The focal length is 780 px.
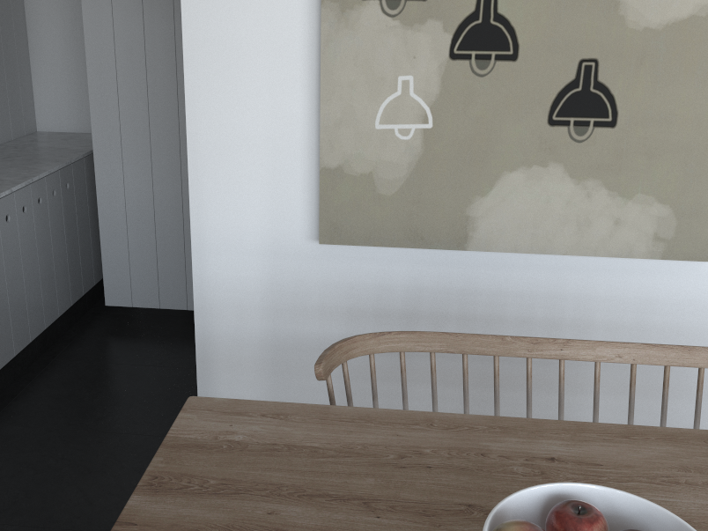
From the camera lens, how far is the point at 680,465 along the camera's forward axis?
1552 millimetres

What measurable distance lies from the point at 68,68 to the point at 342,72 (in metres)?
2.86

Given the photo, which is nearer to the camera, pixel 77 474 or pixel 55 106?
pixel 77 474

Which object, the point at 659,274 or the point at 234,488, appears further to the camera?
the point at 659,274

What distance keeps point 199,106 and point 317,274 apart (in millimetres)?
707

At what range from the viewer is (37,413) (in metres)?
3.37

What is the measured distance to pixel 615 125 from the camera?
2438mm

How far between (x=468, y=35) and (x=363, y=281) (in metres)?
0.91

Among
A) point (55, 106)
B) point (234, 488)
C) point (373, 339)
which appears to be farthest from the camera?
point (55, 106)

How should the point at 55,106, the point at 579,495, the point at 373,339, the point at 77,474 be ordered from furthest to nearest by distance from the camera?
the point at 55,106 > the point at 77,474 > the point at 373,339 > the point at 579,495

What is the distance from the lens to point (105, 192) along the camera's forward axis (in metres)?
4.00

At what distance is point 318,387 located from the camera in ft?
9.54

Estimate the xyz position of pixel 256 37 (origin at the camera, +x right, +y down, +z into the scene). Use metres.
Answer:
(-0.32, -0.74, 2.50)

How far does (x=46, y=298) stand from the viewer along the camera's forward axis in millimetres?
3882

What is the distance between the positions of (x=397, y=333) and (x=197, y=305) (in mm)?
1106

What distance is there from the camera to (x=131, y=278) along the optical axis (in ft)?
13.6

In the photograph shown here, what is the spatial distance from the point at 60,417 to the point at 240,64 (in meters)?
1.78

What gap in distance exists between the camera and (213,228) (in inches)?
108

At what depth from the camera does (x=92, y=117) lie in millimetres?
3872

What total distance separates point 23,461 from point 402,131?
1945mm

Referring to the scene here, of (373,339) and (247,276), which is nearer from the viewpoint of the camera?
(373,339)

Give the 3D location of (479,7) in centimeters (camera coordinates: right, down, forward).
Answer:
(38, -79, 235)

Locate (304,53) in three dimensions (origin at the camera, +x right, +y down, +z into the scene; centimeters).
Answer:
(-16, -69, 250)
